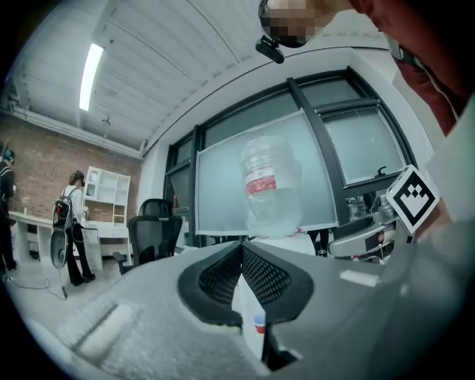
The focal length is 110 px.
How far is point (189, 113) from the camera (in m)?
1.545
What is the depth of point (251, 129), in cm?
128.8
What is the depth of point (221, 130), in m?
1.657
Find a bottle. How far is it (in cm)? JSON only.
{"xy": [271, 169], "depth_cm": 43.6}
